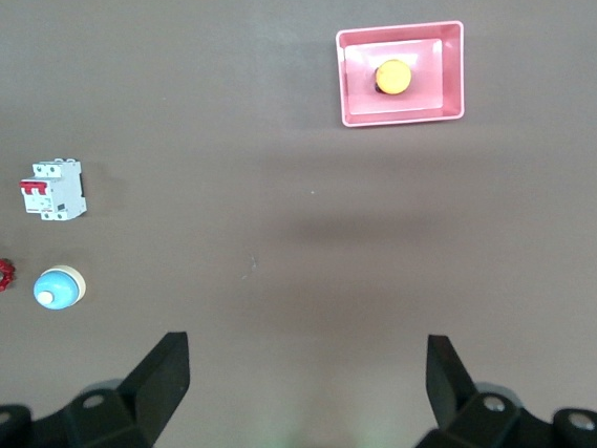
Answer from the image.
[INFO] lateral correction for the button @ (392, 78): right
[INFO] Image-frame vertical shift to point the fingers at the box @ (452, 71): up
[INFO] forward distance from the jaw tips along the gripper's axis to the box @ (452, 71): 35.1 centimeters
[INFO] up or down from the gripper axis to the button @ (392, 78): up
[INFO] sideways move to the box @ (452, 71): right by 15.3 centimeters
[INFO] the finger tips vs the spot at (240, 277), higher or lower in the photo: lower
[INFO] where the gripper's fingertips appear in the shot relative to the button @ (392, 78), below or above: below
